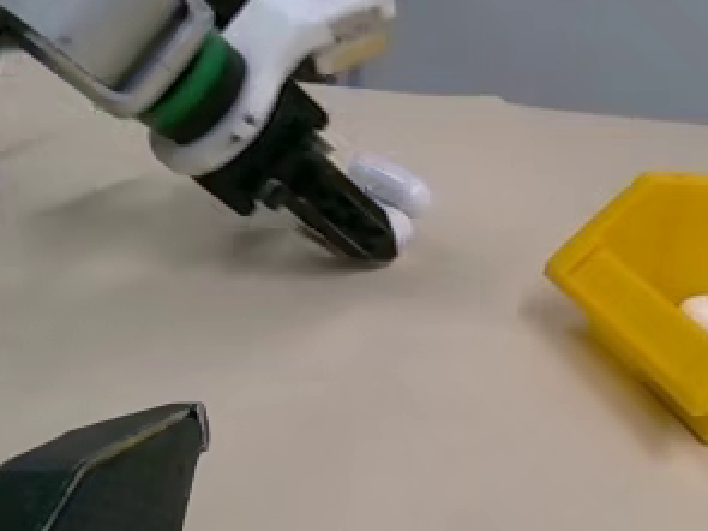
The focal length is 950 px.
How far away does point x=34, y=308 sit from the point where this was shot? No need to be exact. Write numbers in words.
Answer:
forty centimetres
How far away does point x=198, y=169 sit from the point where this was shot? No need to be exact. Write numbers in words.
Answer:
forty-four centimetres
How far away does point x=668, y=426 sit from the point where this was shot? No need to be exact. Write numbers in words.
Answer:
thirty-nine centimetres
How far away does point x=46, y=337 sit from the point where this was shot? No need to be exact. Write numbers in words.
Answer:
thirty-eight centimetres
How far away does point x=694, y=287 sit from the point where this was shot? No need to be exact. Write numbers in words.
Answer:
forty-eight centimetres
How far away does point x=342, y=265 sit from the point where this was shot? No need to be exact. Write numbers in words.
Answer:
forty-eight centimetres
